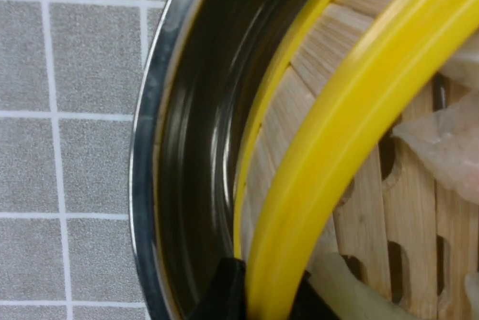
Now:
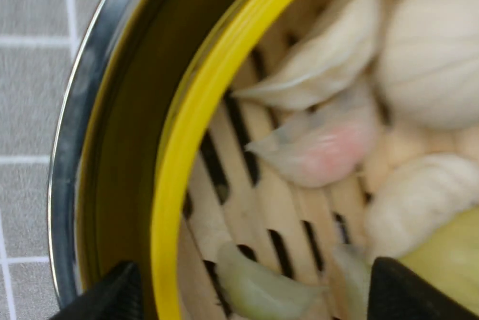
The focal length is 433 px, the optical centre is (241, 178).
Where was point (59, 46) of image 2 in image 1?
[129, 6]
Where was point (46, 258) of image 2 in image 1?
[104, 216]
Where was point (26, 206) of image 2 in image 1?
[87, 163]
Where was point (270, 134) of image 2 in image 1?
moved
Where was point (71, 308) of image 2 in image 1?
on the gripper
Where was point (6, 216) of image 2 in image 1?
[68, 172]
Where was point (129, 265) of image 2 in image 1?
on the gripper
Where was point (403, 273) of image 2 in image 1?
on the gripper
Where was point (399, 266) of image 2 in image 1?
on the gripper
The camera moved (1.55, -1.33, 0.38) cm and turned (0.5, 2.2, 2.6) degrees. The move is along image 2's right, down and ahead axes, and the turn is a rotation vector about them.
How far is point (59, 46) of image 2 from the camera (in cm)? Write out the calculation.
Match in image 1: (129, 6)
Lens distortion: small
Corrected for the turn = (129, 6) rotated by (-0.5, -2.2, -2.6) degrees = (104, 14)
Disparity in x = 104 − 59 = 45 px
Pixels from centre = 104 − 241 = -137 px
Depth = (focal length × move right − pixels from centre × move ahead) / disparity = (433 × 1.55 − (-137) × 0.38) / 45 = (671.15 − (-52.06)) / 45 = 723.21 / 45 = 16.1 cm
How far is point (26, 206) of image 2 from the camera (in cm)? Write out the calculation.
Match in image 1: (87, 163)
Lens distortion: small
Corrected for the turn = (87, 163) rotated by (-0.5, -2.2, -2.6) degrees = (68, 174)
Disparity in x = 68 − 26 = 42 px
Pixels from centre = 68 − 241 = -173 px
Depth = (focal length × move right − pixels from centre × move ahead) / disparity = (433 × 1.55 − (-173) × 0.38) / 42 = (671.15 − (-65.74)) / 42 = 736.89 / 42 = 17.5 cm
